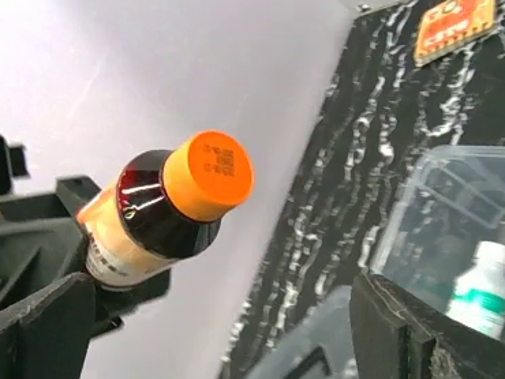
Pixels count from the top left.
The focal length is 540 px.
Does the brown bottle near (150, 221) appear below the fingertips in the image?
no
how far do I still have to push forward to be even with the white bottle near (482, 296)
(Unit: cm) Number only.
15.0
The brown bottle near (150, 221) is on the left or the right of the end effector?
left
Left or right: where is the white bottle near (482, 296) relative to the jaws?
right
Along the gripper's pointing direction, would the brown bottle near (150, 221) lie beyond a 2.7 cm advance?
yes
